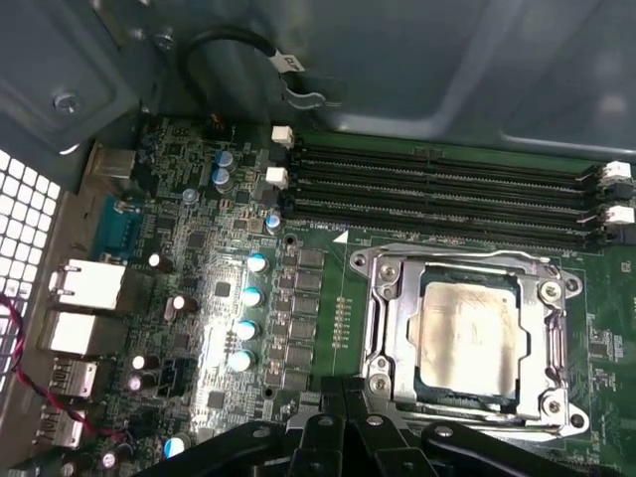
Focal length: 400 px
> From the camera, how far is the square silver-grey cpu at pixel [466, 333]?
16.2 cm
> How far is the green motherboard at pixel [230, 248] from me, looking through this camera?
17.9 cm
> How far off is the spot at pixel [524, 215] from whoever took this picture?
18.0 cm
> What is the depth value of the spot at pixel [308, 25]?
13.6 cm
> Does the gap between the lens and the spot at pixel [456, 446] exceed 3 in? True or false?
True
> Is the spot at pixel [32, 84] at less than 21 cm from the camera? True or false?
True
